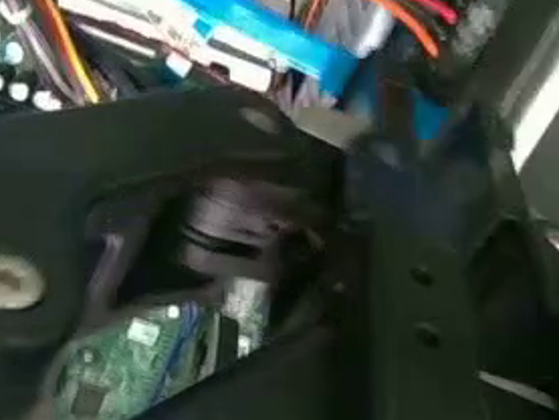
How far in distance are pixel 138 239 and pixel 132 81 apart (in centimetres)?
17.2

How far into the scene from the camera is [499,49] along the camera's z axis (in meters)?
0.159

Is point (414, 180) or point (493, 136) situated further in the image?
point (493, 136)

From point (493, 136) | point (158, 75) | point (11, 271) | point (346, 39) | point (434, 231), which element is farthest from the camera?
point (158, 75)

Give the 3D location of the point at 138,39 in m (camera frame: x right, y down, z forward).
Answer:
(-0.047, -0.057, 0.271)

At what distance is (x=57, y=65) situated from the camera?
10.12 inches

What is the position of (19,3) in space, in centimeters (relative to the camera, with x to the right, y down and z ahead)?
(-7.5, -6.1, 24.0)

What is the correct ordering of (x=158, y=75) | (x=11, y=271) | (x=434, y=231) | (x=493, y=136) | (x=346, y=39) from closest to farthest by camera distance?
1. (x=11, y=271)
2. (x=434, y=231)
3. (x=493, y=136)
4. (x=346, y=39)
5. (x=158, y=75)

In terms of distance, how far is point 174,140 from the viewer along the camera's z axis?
0.324 ft

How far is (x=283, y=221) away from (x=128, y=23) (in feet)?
0.751

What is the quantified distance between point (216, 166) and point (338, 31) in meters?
0.118

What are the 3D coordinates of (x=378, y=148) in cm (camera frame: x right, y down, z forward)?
(1.5, -0.9, 11.9)

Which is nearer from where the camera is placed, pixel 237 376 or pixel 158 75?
pixel 237 376

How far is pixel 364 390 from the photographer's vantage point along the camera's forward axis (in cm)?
7.4

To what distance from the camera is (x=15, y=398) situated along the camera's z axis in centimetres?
7.0

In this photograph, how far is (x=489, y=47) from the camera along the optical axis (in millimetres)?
158

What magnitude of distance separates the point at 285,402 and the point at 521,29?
0.356 feet

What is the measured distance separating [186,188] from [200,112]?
0.013 m

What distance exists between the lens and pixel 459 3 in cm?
14.8

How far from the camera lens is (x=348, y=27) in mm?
190

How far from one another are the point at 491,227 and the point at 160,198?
0.055 meters

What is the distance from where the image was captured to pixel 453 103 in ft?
0.518

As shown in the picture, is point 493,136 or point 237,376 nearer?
point 237,376
